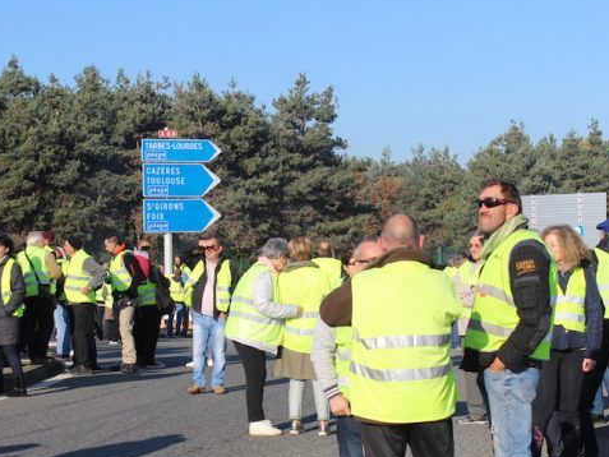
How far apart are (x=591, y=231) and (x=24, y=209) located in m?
23.7

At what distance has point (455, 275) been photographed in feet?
50.1

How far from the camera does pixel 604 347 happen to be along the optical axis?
10266mm

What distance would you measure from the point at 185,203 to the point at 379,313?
2227 centimetres

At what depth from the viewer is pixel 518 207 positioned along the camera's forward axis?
22.1 feet

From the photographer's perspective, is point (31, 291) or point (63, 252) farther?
point (63, 252)

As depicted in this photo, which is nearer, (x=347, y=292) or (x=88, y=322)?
(x=347, y=292)

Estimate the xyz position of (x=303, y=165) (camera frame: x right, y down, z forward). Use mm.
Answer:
(-64, -3165, 59035)

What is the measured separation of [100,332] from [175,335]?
11.5 feet

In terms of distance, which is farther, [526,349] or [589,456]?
[589,456]

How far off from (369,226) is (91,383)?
165 ft

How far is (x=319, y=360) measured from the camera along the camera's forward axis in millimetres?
6773

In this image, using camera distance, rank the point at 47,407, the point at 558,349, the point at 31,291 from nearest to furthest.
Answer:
the point at 558,349 < the point at 47,407 < the point at 31,291

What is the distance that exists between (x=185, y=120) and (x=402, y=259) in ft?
170

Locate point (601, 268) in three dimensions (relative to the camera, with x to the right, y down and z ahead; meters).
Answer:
(2.64, 0.36, 10.45)

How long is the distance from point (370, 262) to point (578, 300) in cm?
289

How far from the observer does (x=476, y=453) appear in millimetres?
10230

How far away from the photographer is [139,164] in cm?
6044

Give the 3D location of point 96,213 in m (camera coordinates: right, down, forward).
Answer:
(-9.65, -0.68, 54.58)

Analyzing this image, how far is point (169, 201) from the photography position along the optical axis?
27.7m

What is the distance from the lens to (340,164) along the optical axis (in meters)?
61.8

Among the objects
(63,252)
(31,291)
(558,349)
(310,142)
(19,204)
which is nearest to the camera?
(558,349)

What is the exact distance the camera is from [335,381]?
674 cm
